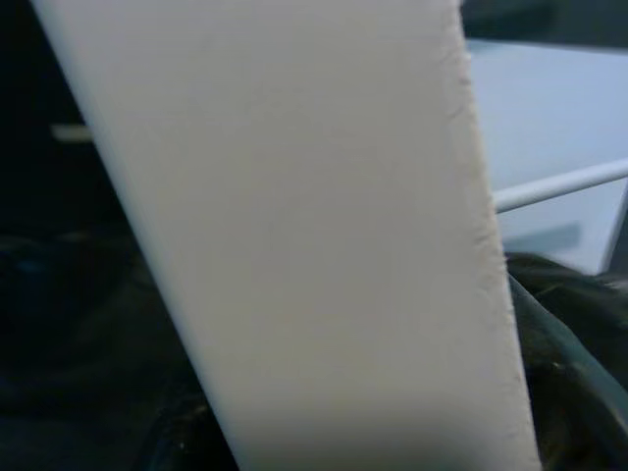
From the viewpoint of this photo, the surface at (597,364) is 5.9 centimetres away.
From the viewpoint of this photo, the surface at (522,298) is 6.9 centimetres away.
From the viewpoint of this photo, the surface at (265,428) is 5.8 centimetres away.
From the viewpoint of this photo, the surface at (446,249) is 5.4 centimetres away.
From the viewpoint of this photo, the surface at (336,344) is 5.6 centimetres away.
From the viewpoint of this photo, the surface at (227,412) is 5.7 centimetres away.
